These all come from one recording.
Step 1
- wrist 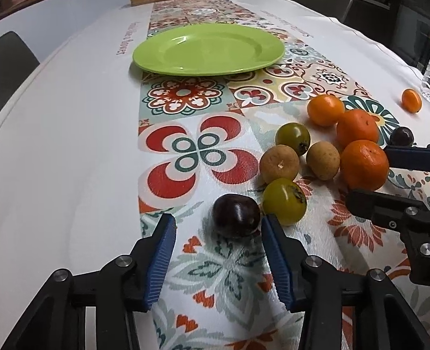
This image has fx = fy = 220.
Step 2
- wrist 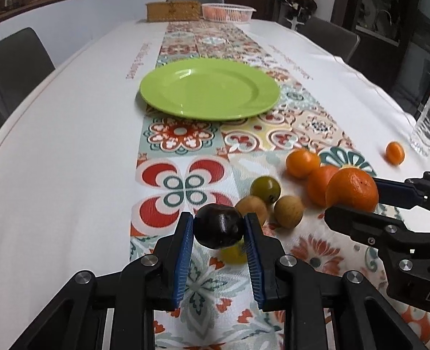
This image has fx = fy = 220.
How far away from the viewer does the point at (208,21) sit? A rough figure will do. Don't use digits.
eight hundred forty-seven millimetres
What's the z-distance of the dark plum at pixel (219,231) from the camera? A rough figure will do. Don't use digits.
one hundred twelve millimetres
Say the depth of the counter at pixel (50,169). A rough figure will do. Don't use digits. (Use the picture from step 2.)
two hundred twelve millimetres
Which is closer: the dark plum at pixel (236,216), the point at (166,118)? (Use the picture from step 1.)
the dark plum at pixel (236,216)
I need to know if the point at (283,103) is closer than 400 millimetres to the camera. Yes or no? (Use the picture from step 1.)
yes
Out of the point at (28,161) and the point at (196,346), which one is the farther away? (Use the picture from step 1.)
the point at (28,161)
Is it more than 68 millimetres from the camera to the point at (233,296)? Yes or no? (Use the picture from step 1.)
yes
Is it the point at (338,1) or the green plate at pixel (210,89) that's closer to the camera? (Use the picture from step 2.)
the green plate at pixel (210,89)
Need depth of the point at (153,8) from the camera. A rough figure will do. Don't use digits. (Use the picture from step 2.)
seven hundred eighty-two millimetres
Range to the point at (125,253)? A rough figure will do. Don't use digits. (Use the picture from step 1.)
one hundred twenty-six millimetres
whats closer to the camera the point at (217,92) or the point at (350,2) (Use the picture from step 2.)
the point at (217,92)
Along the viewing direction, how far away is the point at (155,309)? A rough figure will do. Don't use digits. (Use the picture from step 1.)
one hundred five millimetres
